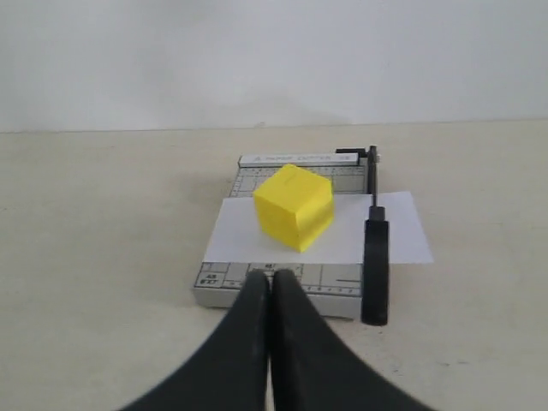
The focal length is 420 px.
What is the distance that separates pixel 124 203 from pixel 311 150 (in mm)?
294

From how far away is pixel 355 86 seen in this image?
0.639m

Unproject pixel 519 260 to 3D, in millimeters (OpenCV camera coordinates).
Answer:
(258, 76, 446)

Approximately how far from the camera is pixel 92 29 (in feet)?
2.220

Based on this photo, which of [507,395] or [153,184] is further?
[153,184]

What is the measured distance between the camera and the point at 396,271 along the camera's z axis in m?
0.461

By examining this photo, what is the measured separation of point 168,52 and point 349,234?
1.380 ft

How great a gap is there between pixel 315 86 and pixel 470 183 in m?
0.265

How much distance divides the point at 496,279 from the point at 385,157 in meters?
0.231

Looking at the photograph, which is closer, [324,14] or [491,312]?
[491,312]

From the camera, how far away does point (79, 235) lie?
1.957 feet

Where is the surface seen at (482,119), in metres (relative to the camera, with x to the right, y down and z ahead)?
(0.310, -0.101, 0.629)

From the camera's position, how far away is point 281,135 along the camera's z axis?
70.0cm

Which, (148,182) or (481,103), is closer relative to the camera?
(481,103)

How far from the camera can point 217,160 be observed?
678mm

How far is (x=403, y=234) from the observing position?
49.5cm

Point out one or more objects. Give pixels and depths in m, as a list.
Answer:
- cube (294, 205): 0.423 m

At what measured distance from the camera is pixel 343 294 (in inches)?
16.04
